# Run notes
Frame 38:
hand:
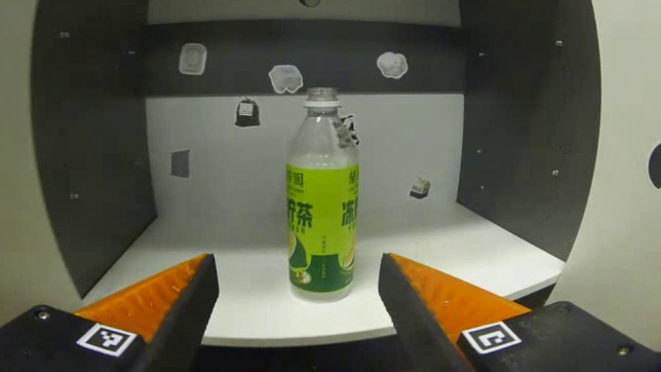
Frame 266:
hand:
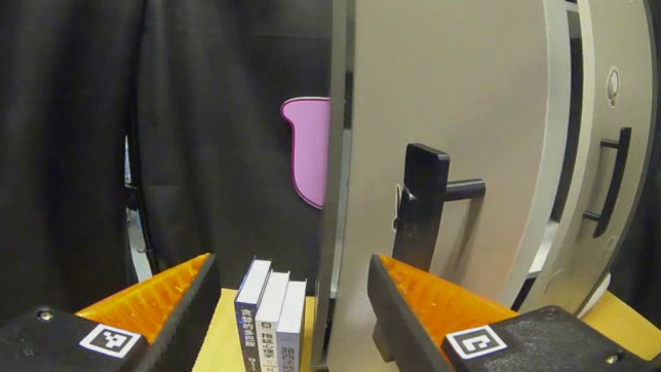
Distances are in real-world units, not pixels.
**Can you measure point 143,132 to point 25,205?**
The direct distance between point 143,132 and point 25,205 works out to 36.0cm.

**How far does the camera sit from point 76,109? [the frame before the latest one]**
Along the camera's viewing axis, point 76,109 is 22.0cm out.

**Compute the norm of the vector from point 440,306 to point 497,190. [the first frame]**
Point 440,306 and point 497,190 are 36.5cm apart.

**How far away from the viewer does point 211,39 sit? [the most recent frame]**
Looking through the camera, point 211,39 is about 60.8cm away.

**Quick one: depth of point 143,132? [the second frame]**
The scene depth at point 143,132 is 63.2cm.

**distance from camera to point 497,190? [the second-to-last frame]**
As far as I can tell, point 497,190 is 42.4cm from the camera.

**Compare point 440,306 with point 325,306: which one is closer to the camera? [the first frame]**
Measured from the camera, the closer of point 440,306 and point 325,306 is point 440,306.

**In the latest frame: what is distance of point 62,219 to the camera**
The camera is separated from point 62,219 by 41.3cm.

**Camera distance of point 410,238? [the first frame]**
As far as I can tell, point 410,238 is 42.0cm from the camera.

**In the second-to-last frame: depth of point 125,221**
The distance from the camera to point 125,221 comes out to 33.8cm.

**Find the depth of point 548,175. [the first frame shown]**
The distance from the camera to point 548,175 is 31.9cm.

